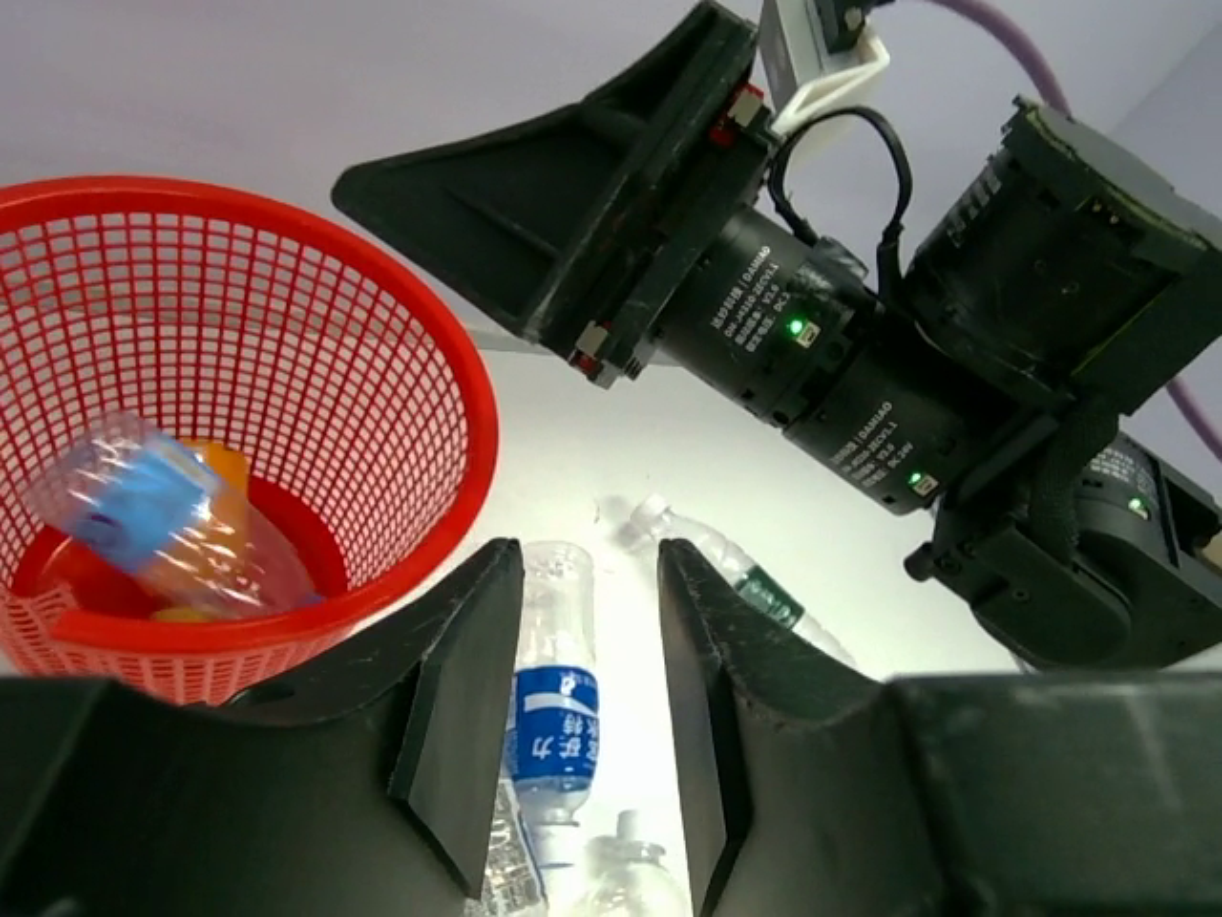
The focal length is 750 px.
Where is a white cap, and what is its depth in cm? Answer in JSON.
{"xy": [655, 505], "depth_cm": 62.8}
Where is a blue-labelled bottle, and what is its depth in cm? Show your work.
Position in the image: (554, 705)
Edges: (552, 543), (552, 868)
Span in the image = 868 - 543 = 325 px
Actual span ≈ 21.1 cm
Distance from the camera = focal length · actual span / span in the image = 750 · 21.1 / 325 = 48.7 cm
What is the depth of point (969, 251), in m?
0.193
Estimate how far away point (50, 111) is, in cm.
46.5
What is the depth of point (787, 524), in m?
0.756
